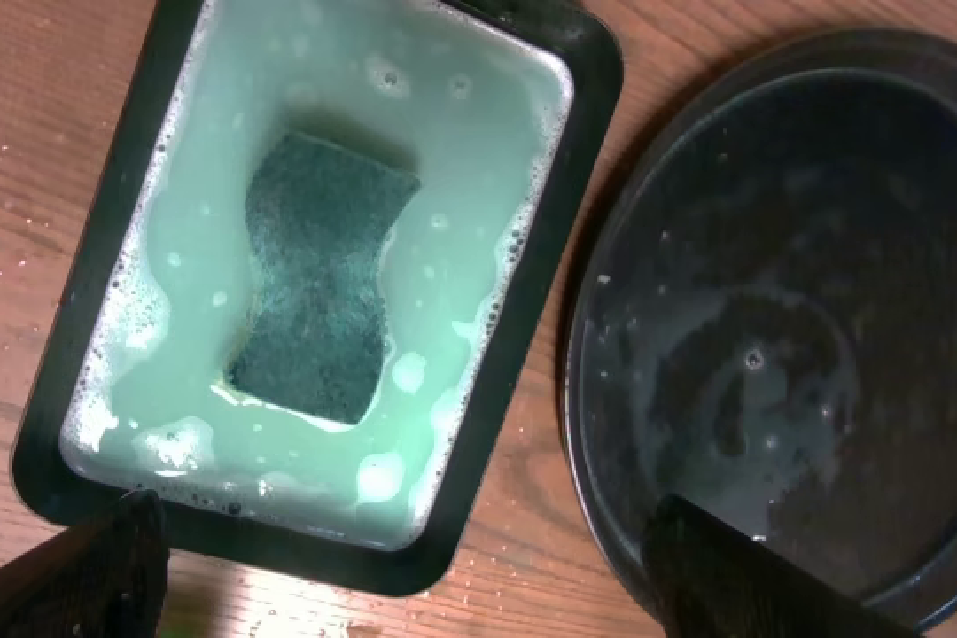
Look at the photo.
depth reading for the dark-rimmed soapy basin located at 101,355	25 cm
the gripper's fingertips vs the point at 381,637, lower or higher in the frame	higher
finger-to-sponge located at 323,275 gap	17 cm
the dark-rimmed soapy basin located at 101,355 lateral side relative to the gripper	left
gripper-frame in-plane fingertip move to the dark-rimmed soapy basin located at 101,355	left: 13 cm and down: 5 cm
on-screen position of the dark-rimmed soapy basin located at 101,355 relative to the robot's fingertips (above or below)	above
